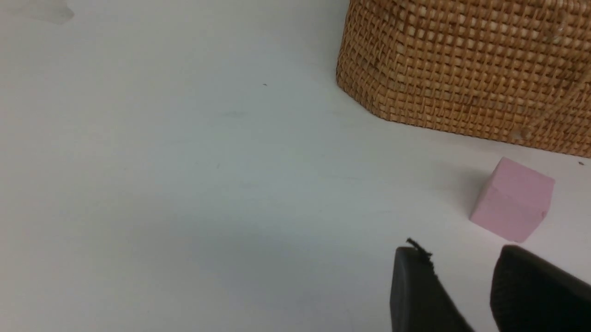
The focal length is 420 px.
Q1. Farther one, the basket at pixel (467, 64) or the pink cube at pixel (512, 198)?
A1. basket

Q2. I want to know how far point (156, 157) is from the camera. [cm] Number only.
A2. 27.6

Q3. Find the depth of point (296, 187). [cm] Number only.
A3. 27.5

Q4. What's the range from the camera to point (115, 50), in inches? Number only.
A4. 13.9

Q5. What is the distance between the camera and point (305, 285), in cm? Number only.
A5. 22.6

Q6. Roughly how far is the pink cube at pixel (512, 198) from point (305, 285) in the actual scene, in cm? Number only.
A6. 13.6

